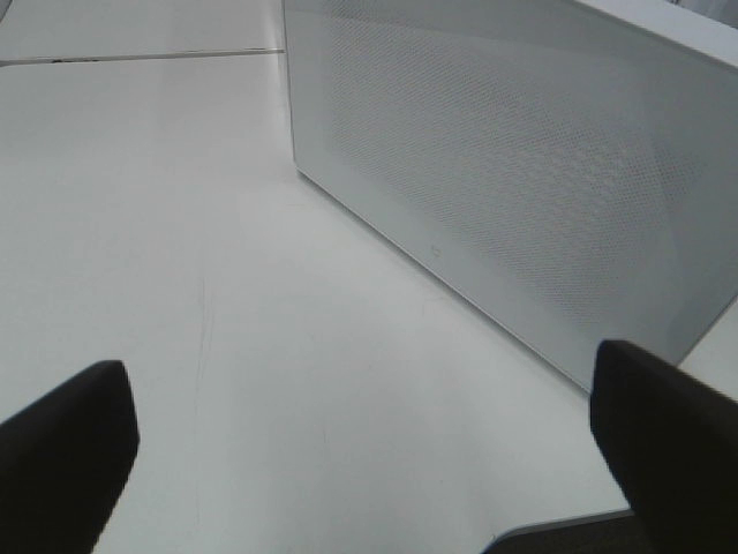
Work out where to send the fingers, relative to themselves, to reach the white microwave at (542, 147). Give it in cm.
That's 10.1 centimetres to the right, 1.4 centimetres up and 21.6 centimetres forward.
